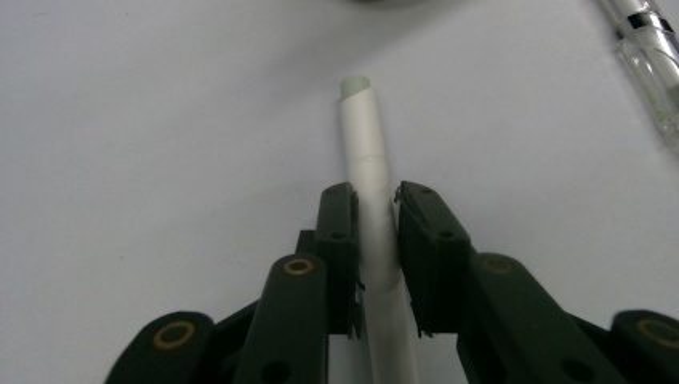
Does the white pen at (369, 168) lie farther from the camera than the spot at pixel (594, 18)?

no

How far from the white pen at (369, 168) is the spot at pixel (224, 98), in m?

~0.063 metres

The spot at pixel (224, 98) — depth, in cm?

~12.2 centimetres

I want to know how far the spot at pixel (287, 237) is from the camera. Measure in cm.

~11.2 centimetres

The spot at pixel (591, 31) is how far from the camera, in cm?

~12.8 centimetres

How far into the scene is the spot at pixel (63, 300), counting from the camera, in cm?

~10.8 centimetres

